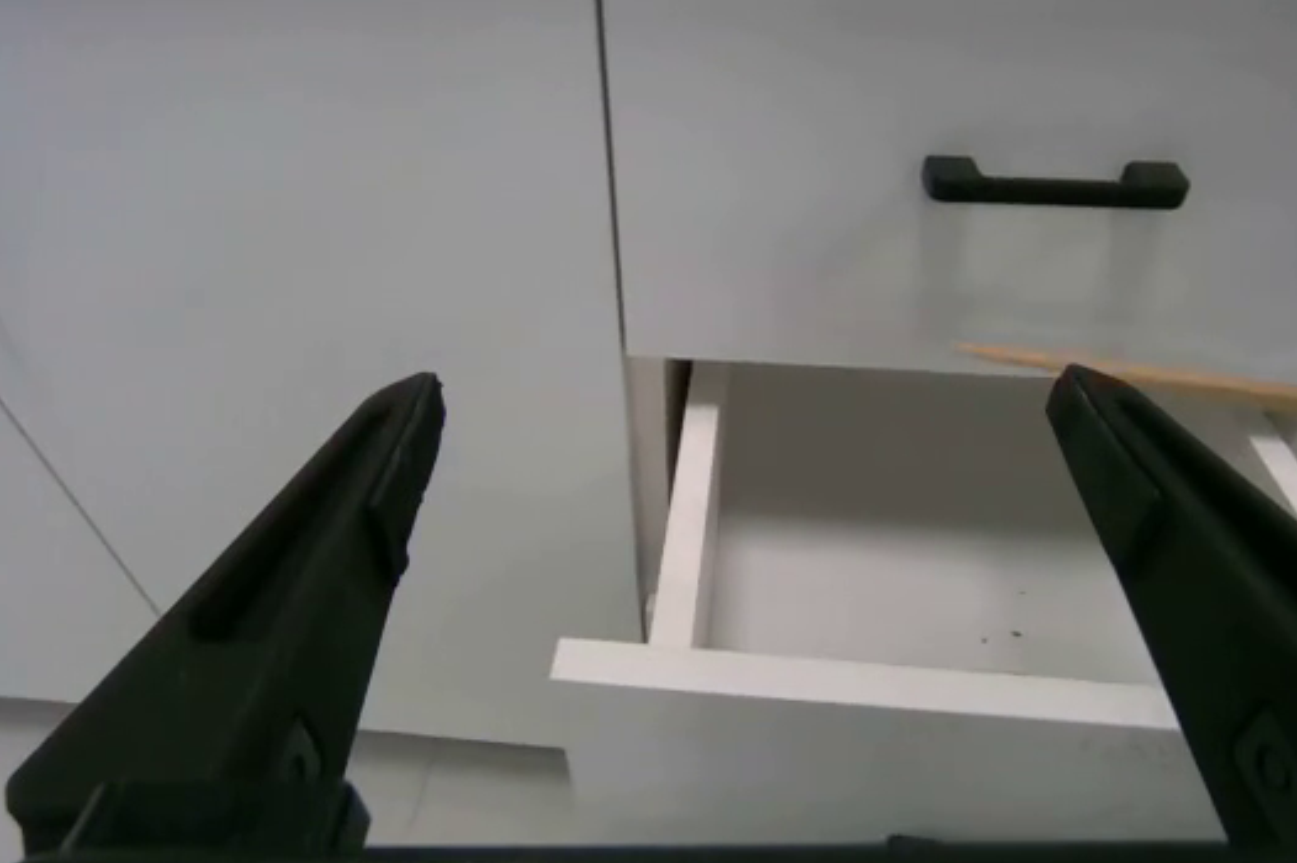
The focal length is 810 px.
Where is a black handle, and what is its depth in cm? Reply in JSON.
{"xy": [1150, 188], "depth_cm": 31.1}
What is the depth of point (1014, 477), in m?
0.57
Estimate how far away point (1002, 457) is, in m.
0.59
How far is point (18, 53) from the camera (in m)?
0.33
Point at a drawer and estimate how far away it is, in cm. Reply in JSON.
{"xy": [886, 681], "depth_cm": 28.3}
